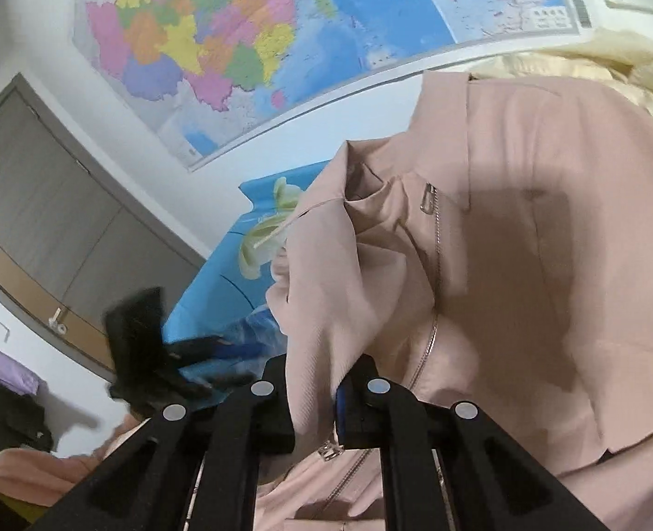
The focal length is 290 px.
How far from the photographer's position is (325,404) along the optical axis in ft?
0.26

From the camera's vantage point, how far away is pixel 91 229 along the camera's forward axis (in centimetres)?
116.7

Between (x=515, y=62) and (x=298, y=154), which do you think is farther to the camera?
(x=298, y=154)

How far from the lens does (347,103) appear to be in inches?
13.19

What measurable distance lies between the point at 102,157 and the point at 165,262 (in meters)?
0.72

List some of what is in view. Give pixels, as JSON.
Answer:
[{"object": "silver zipper", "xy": [432, 332]}]

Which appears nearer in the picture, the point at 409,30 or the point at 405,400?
the point at 405,400

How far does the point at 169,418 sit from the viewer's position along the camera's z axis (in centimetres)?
6.1

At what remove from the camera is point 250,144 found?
52.4 centimetres

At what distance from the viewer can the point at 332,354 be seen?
0.09 m

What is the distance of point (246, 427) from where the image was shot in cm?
6.2

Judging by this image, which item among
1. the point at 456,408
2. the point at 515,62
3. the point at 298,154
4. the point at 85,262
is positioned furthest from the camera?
the point at 85,262

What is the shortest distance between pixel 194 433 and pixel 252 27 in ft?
1.37

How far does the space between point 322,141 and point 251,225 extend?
260 millimetres

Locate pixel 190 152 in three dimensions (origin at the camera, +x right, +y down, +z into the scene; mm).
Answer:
(-371, -308, 677)

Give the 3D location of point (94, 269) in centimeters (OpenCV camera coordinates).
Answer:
(-128.2, 3.0, 120.4)

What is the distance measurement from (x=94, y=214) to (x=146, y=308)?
1.48 meters

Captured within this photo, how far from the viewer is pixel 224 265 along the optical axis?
56.6 centimetres
